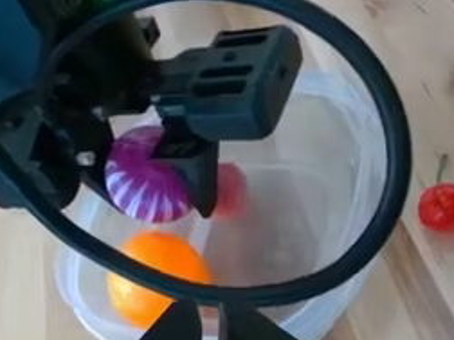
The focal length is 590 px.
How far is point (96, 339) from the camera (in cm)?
34.0
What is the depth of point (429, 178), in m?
0.296
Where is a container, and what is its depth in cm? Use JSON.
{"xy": [314, 166], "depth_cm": 33.3}
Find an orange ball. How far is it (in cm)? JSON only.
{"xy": [163, 250], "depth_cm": 29.7}
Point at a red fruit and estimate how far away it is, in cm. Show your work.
Location: (445, 198)
Endpoints: (444, 184), (444, 231)
Size in the image = 231 - 184 = 47 px
Actual size ≈ 2.2 cm
Distance = focal length * actual size / size in the image = 590 * 2.2 / 47 = 27.6 cm
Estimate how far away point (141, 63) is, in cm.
21.1
